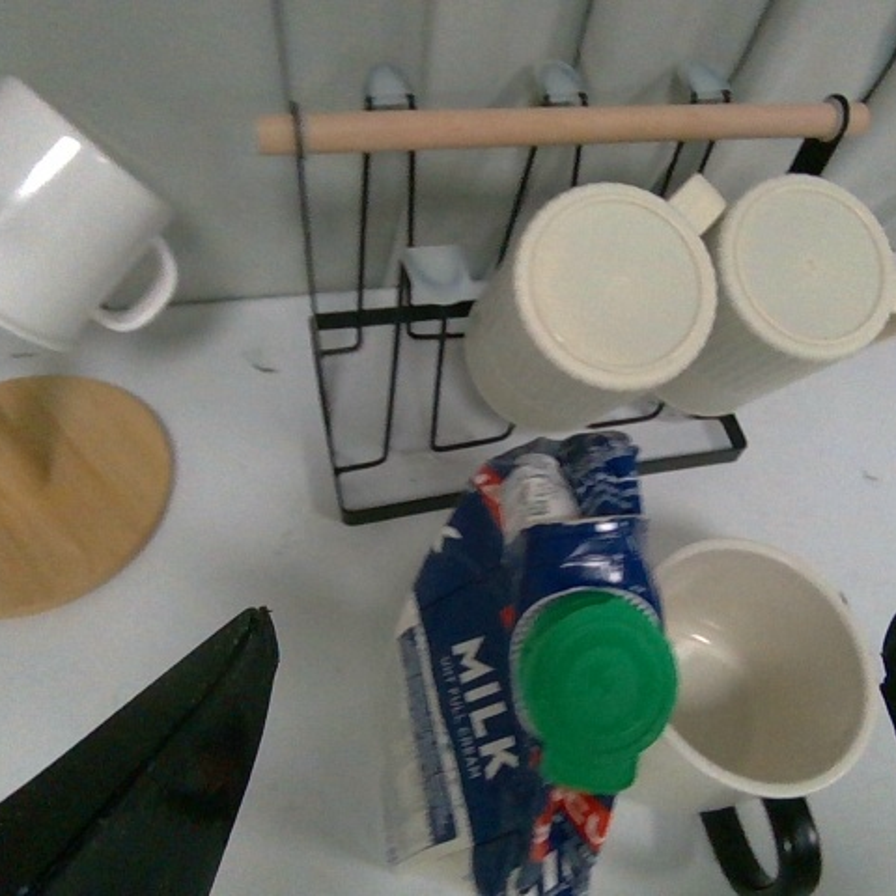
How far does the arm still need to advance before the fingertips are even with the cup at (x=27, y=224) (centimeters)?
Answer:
about 16.8 centimeters
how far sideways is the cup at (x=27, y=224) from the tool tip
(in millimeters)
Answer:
left 162 millimeters
